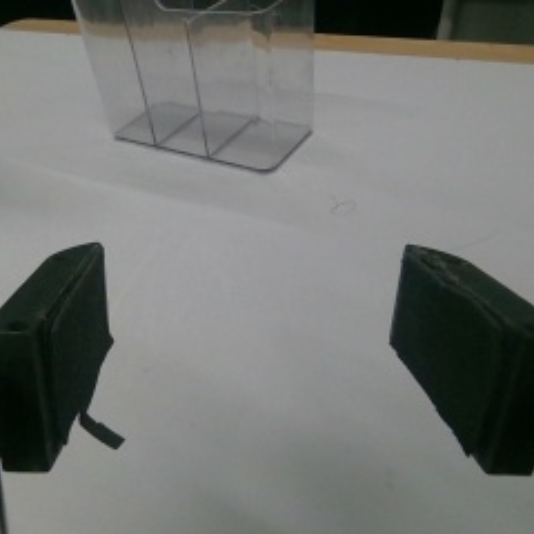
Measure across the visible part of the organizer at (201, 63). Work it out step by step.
Real span ≈ 13.2 cm
Opposite edges: (99, 85), (312, 85)
Span in pixels = 312 − 99 = 213 px
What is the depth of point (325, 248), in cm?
22.4
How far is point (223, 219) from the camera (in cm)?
25.2
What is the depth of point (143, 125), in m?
0.306
